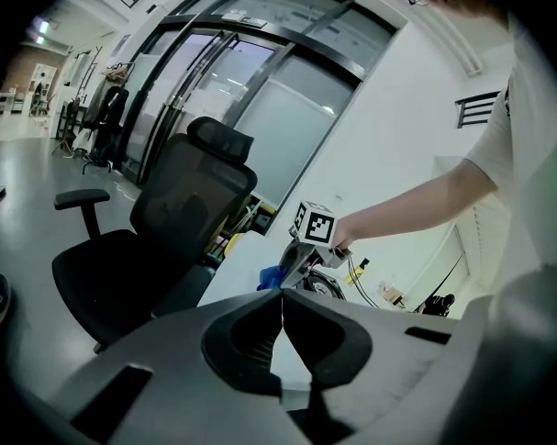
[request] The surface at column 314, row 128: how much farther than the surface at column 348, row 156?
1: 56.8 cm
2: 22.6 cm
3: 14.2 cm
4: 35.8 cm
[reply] 2: 22.6 cm
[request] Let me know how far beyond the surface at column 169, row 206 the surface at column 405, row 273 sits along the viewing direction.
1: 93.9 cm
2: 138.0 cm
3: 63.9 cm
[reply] 1: 93.9 cm
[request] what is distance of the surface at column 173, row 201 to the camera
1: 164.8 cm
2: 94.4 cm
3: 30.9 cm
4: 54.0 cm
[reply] 4: 54.0 cm
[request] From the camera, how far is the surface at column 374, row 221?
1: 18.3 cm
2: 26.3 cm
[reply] 2: 26.3 cm
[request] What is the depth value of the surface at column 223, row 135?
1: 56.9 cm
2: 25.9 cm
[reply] 1: 56.9 cm
